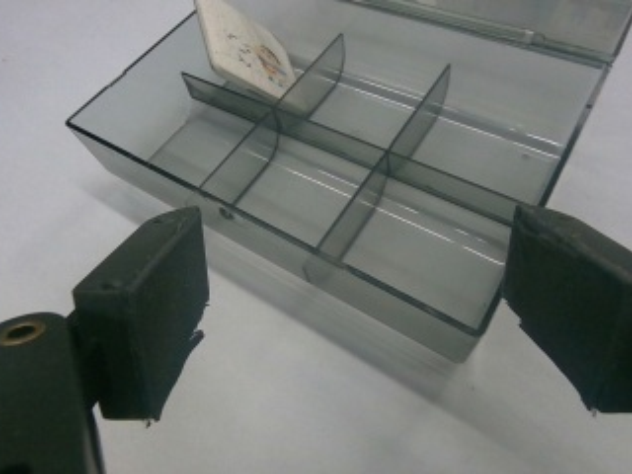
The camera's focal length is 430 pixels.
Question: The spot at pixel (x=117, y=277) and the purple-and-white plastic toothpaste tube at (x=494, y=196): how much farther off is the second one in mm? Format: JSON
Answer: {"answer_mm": null}

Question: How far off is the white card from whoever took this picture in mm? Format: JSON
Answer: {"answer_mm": 207}

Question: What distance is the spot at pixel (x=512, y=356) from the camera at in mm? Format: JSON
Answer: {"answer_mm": 151}

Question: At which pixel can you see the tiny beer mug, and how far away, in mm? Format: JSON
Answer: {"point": null, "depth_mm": null}

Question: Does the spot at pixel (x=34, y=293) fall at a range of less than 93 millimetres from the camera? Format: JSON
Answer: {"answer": false}

